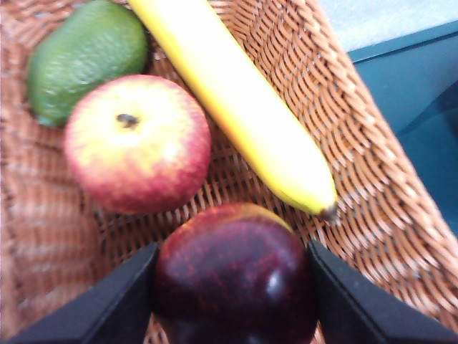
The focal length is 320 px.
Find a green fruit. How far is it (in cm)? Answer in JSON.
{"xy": [86, 58], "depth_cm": 17.6}
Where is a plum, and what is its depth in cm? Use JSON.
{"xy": [235, 275], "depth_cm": 9.6}
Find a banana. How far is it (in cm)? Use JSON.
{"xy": [240, 107], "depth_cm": 17.9}
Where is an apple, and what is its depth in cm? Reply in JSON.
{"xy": [137, 143], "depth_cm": 14.2}
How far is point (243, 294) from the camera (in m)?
0.095
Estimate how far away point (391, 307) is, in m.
0.077
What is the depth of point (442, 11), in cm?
27.2
